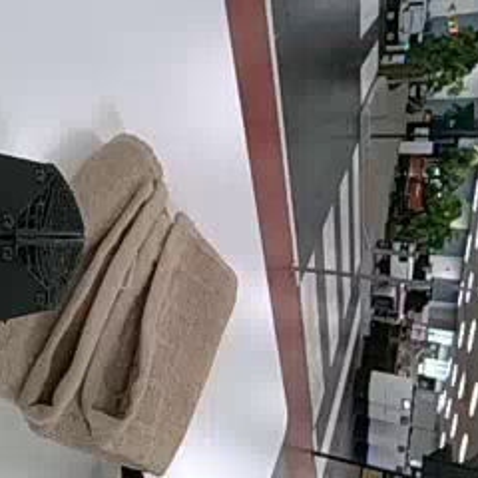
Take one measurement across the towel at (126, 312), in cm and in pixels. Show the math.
Real span ≈ 17.9 cm
Edges: (28, 422), (200, 231)
Span in pixels = sqrt((200 - 28)^2 + (422 - 231)^2) = 257 px
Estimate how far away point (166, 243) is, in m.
0.320
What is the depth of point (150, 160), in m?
0.321
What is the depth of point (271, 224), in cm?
311.9
